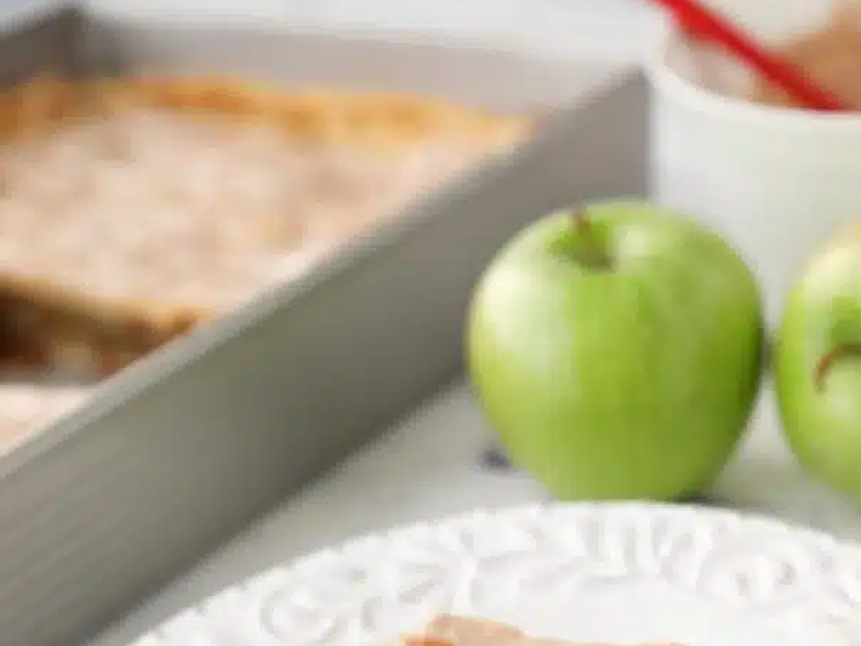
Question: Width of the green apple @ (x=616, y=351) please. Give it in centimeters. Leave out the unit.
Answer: 7.5

